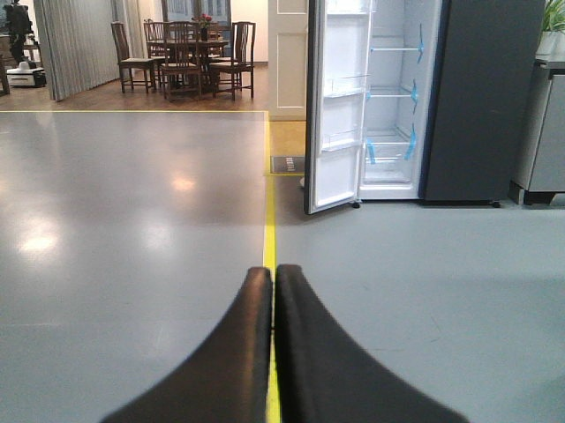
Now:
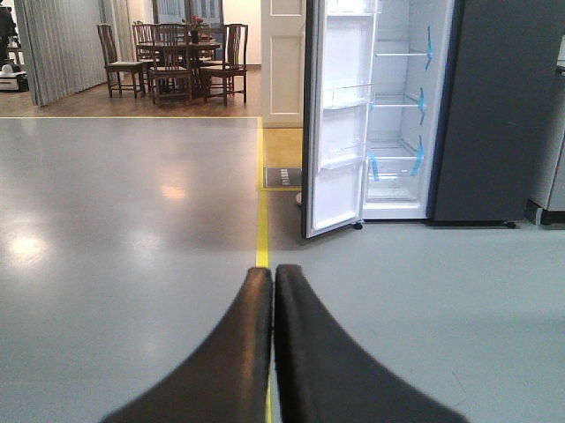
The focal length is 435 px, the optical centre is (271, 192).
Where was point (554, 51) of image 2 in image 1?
[533, 46]
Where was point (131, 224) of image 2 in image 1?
[150, 203]
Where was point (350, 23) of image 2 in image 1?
[348, 21]
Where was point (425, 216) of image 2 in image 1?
[417, 196]
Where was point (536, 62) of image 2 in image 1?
[516, 55]
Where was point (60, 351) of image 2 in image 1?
[98, 301]
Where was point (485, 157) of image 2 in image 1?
[470, 142]
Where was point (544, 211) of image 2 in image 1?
[526, 191]
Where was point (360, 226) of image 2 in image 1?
[358, 206]
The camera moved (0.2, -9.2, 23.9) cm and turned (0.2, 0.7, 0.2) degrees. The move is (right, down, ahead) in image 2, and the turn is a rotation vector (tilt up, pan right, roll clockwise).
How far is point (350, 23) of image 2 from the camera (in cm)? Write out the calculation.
In image 1: (348, 21)
Lens distortion: small
Corrected for the turn = (348, 21) rotated by (-0.2, -0.7, -0.2) degrees = (342, 23)
Disparity in x = 342 − 350 = -8 px, too small to triangulate
Depth by eye ≈ 181.5 cm
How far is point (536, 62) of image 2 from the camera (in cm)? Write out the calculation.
In image 1: (516, 55)
Lens distortion: small
Corrected for the turn = (516, 55) rotated by (-0.2, -0.7, -0.2) degrees = (508, 57)
Disparity in x = 508 − 536 = -28 px
Pixels from centre = 508 − 271 = 237 px
Depth = (focal length × move right − pixels from centre × move ahead) ÷ disparity = (435 × 0.2 − 237 × 23.9) ÷ (-28) = (87 − 5664.3) ÷ (-28) = -5577.3 ÷ (-28) = 199.2 cm
